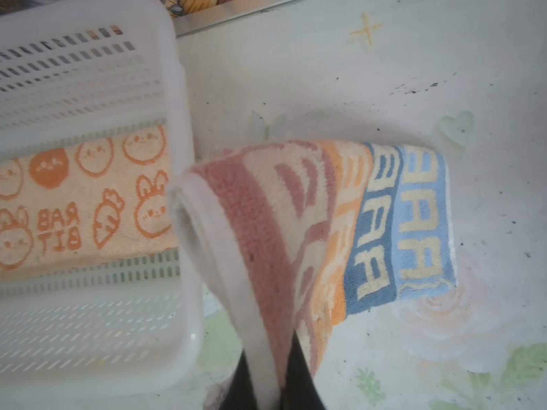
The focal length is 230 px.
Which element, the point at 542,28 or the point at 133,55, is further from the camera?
the point at 542,28

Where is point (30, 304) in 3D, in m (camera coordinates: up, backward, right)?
(-0.105, -0.260, -0.273)

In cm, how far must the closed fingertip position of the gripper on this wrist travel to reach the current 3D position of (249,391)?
3.6

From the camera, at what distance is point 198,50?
266 mm

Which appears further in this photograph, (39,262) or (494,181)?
(39,262)

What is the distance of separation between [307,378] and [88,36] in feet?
0.862

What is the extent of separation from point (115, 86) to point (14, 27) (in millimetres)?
71

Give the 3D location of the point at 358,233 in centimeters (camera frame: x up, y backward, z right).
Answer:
(-2.0, -17.9, 6.6)

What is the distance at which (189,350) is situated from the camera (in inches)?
5.93

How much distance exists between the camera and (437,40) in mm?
237

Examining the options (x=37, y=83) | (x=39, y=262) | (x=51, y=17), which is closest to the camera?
(x=51, y=17)

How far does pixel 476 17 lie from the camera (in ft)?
0.765

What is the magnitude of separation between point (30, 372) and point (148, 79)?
0.242 m

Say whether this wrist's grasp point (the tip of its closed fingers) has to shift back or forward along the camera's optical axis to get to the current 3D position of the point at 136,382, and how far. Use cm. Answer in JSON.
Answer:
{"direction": "forward", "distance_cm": 5.7}

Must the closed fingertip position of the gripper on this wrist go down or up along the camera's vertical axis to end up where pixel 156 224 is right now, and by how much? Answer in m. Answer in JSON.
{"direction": "up", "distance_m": 0.029}

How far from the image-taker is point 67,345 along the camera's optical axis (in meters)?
0.191

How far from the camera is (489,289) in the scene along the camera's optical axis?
22.5 centimetres

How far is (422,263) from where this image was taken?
0.690 ft

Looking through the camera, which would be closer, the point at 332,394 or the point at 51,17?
the point at 51,17

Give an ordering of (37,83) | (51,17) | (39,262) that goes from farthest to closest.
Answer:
(39,262) → (37,83) → (51,17)

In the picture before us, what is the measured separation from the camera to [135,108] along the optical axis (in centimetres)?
25.5

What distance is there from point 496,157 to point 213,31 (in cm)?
32.9

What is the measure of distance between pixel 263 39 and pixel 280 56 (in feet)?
0.095

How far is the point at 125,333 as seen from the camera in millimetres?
195

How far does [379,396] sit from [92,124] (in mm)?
412

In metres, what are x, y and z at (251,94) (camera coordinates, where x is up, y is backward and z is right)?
(0.117, -0.258, -0.025)

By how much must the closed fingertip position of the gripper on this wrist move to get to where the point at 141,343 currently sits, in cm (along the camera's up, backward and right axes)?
(-5.1, -8.3, -9.9)
